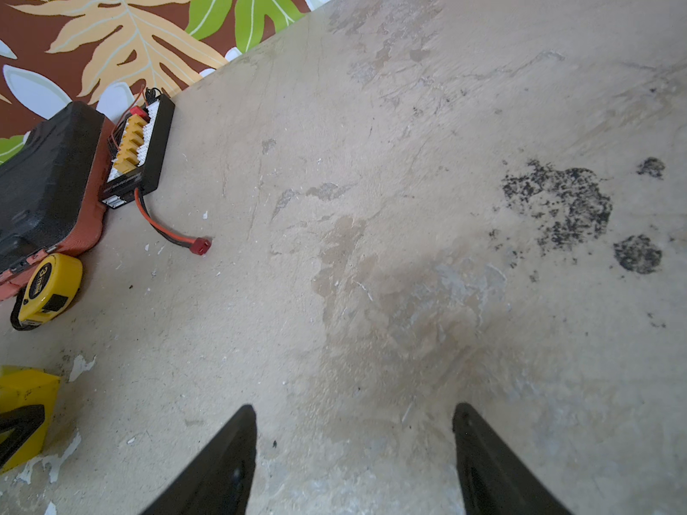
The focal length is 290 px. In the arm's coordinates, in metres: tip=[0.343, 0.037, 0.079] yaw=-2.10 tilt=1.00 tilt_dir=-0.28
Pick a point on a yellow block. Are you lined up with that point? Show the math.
Yellow block: at (28, 387)
Spot straight below the gripper: (398, 420)
Error right in the picture ≈ -0.285 m
Error up in the picture ≈ 0.024 m
Picture right, in the arm's axes = (cos(yaw), sin(yaw)) = (cos(-2.10), sin(-2.10)) = (-0.505, -0.863)
Picture up, in the arm's axes = (-sin(yaw), cos(yaw)) = (0.863, -0.505)
Move = error right · picture right + error up · picture up = -0.285 · (-0.505, -0.863) + 0.024 · (0.863, -0.505) = (0.165, 0.234) m
New position = tip + move = (0.343, 0.037) + (0.165, 0.234) = (0.508, 0.271) m
Distance to move = √(0.165² + 0.234²) = 0.286 m
Lined up (within 0.02 m)? 0.286 ≥ 0.02, so no
